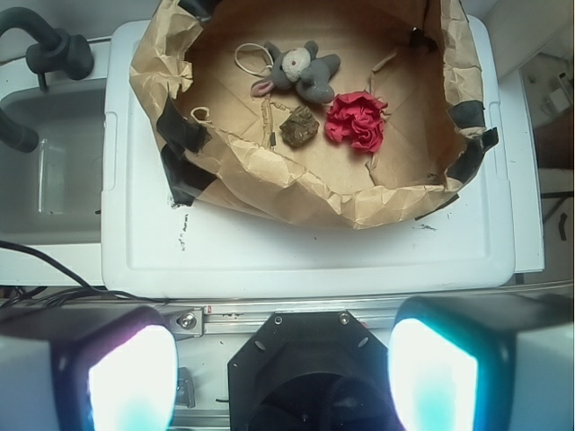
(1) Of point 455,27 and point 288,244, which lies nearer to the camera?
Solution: Closer: point 455,27
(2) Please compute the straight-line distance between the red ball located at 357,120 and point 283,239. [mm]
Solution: Straight line: 134 millimetres.
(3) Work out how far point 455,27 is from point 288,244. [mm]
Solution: About 224 millimetres apart.
